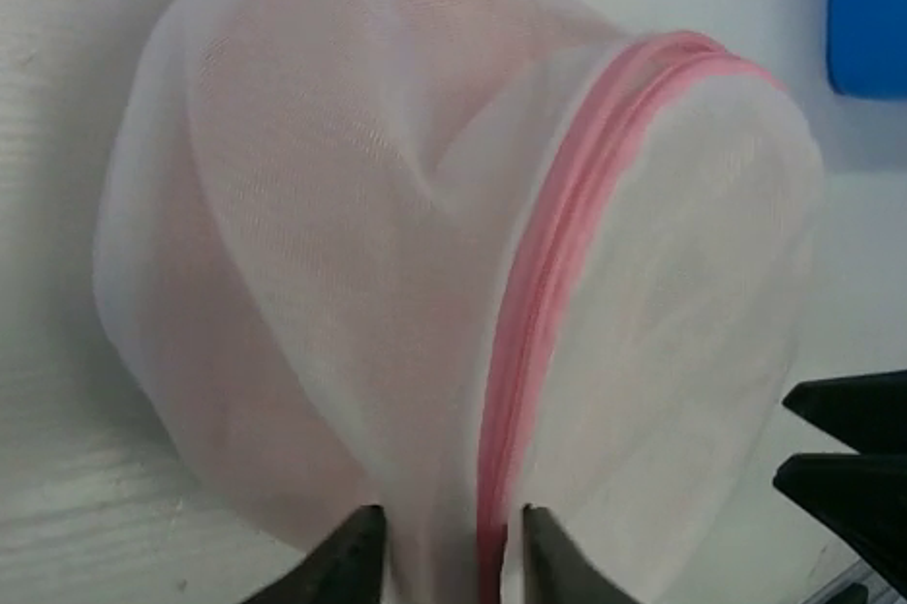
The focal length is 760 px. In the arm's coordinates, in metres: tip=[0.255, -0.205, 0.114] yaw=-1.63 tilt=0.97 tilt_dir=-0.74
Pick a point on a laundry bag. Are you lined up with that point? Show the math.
Laundry bag: pixel (450, 244)
Spot straight below the gripper: (463, 515)
Gap right in the image ~ -0.002 m
Gap up in the image ~ 0.052 m
Image right, in the arm's axes = (cos(yaw), sin(yaw)) = (cos(-1.63), sin(-1.63)) = (-0.059, -0.998)
Image up, in the arm's axes = (-sin(yaw), cos(yaw)) = (0.998, -0.059)
Move = gap right * image right + gap up * image up = -0.002 * (-0.059, -0.998) + 0.052 * (0.998, -0.059) = (0.052, -0.001) m
New position = tip + move = (0.255, -0.205) + (0.052, -0.001) = (0.307, -0.206) m
Length of the move = sqrt(0.052**2 + (-0.001)**2) = 0.052 m
Lined up (within 0.02 m)? 0.052 >= 0.02, so no
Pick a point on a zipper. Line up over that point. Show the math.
Zipper: pixel (667, 64)
Spot straight below the gripper: (463, 515)
Gap right in the image ~ 0.038 m
Gap up in the image ~ 0.088 m
Image right, in the arm's axes = (cos(yaw), sin(yaw)) = (cos(-1.63), sin(-1.63)) = (-0.059, -0.998)
Image up, in the arm's axes = (-sin(yaw), cos(yaw)) = (0.998, -0.059)
Move = gap right * image right + gap up * image up = 0.038 * (-0.059, -0.998) + 0.088 * (0.998, -0.059) = (0.086, -0.043) m
New position = tip + move = (0.255, -0.205) + (0.086, -0.043) = (0.341, -0.248) m
Length of the move = sqrt(0.086**2 + (-0.043)**2) = 0.096 m
Already lined up (within 0.02 m)? 0.096 >= 0.02, so no
